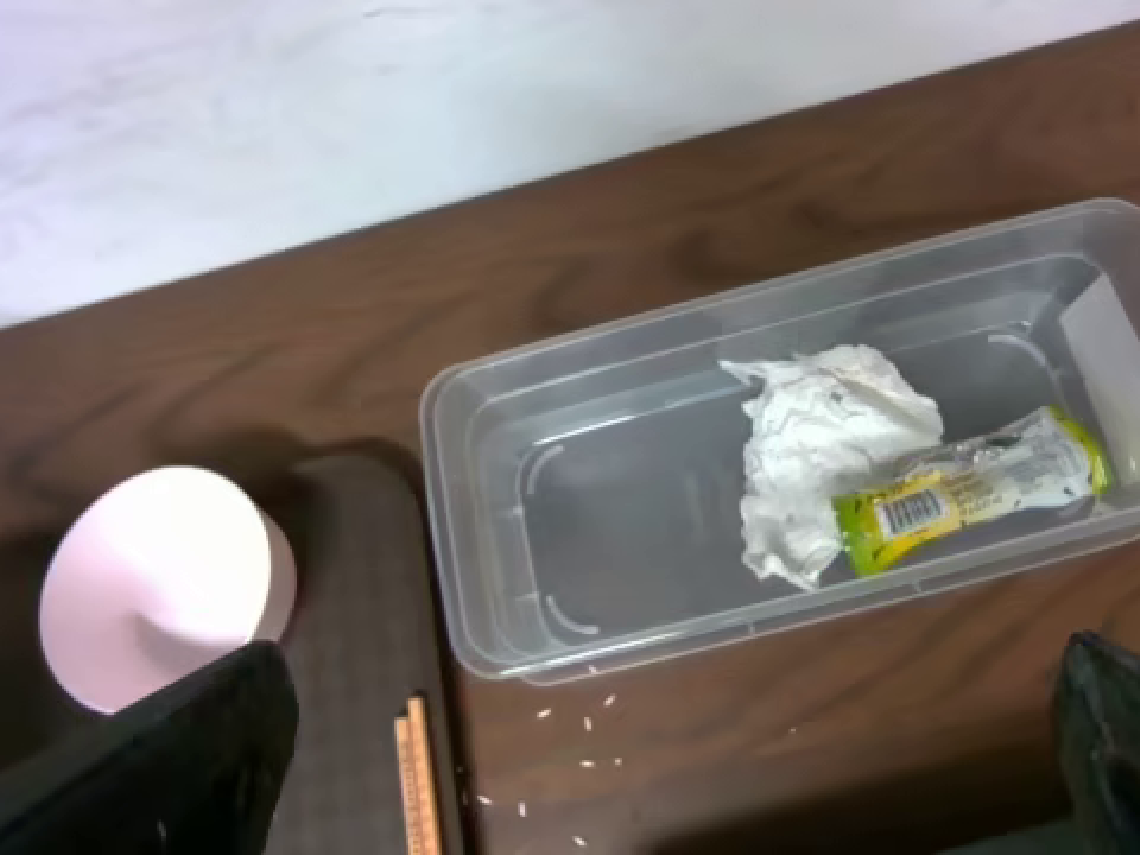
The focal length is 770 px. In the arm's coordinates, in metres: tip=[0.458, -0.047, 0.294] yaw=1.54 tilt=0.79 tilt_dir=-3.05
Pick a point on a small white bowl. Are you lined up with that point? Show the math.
Small white bowl: pixel (172, 578)
Spot straight below the gripper: (731, 706)
Offset right in the picture: about -0.300 m
Offset up in the picture: about 0.061 m
Picture right, in the arm's axes = (cos(yaw), sin(yaw)) = (cos(1.54), sin(1.54)) = (0.031, 1.000)
Picture up, in the arm's axes = (-sin(yaw), cos(yaw)) = (-1.000, 0.031)
Move = offset right * picture right + offset up * picture up = -0.300 * (0.031, 1.000) + 0.061 * (-1.000, 0.031) = (-0.070, -0.298) m
Target = tip + move = (0.458, -0.047) + (-0.070, -0.298) = (0.388, -0.345) m
Length of the move = sqrt((-0.070)^2 + (-0.298)^2) = 0.306 m
Lined up (within 0.02 m)? 0.306 >= 0.02, so no
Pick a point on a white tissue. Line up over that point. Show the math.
White tissue: pixel (841, 416)
Spot straight below the gripper: (731, 706)
Offset right in the picture: about 0.058 m
Offset up in the picture: about 0.134 m
Picture right, in the arm's axes = (cos(yaw), sin(yaw)) = (cos(1.54), sin(1.54)) = (0.031, 1.000)
Picture up, in the arm's axes = (-sin(yaw), cos(yaw)) = (-1.000, 0.031)
Move = offset right * picture right + offset up * picture up = 0.058 * (0.031, 1.000) + 0.134 * (-1.000, 0.031) = (-0.132, 0.062) m
Target = tip + move = (0.458, -0.047) + (-0.132, 0.062) = (0.326, 0.015) m
Length of the move = sqrt((-0.132)^2 + 0.062^2) = 0.146 m
Lined up to begin with (within 0.02 m)? 0.146 >= 0.02, so no
